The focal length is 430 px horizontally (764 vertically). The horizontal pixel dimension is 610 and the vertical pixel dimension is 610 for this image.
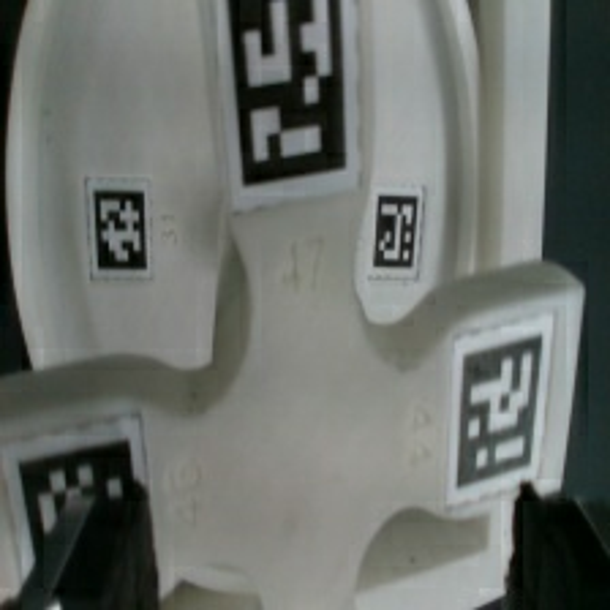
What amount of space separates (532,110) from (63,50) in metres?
0.191

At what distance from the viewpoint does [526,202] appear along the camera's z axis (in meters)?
0.191

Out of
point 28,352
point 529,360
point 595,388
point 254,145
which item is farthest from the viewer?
point 595,388

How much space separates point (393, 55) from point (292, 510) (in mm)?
140

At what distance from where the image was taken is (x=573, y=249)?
23.2cm

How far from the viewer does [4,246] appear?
18.3 cm

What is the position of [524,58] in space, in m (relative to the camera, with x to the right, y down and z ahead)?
(0.089, -0.056, 0.178)

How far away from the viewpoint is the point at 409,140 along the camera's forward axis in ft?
0.666

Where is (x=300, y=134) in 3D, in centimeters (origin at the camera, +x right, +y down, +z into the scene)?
(-0.2, -1.7, 7.8)

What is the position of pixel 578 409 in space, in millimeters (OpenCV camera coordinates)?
(157, 36, 251)

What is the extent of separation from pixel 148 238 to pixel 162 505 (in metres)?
0.119

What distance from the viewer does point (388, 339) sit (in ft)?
0.314

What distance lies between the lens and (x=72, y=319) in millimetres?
189

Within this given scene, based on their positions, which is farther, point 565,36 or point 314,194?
point 565,36

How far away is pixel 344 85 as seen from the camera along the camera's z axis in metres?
0.077

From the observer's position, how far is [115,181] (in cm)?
18.4

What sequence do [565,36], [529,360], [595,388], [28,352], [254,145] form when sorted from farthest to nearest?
[595,388] → [565,36] → [28,352] → [529,360] → [254,145]

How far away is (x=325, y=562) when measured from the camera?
9.8 cm

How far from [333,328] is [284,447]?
1.8 cm

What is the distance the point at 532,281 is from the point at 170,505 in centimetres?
8.5

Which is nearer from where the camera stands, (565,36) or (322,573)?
(322,573)

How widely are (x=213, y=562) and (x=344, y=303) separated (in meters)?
0.042

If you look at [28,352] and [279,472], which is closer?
[279,472]
